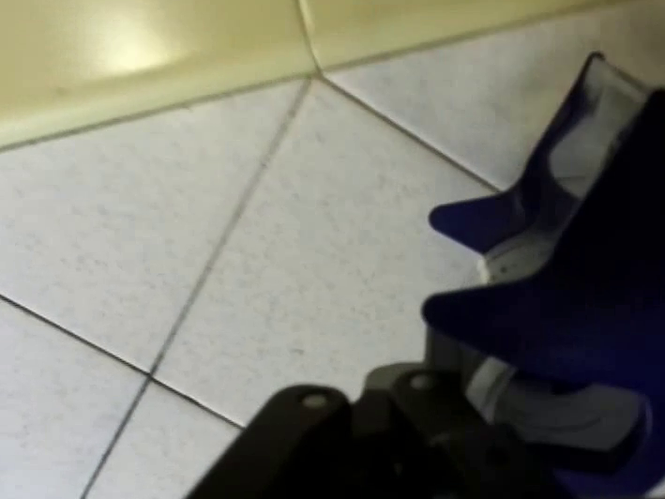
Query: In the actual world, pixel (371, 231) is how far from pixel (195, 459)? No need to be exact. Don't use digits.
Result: ten centimetres
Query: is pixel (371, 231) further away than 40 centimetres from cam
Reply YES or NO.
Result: NO
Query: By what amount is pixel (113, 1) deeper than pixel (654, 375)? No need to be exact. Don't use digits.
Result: seven centimetres
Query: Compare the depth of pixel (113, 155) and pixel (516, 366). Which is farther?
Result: pixel (113, 155)
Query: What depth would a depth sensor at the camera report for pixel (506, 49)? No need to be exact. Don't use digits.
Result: nineteen centimetres
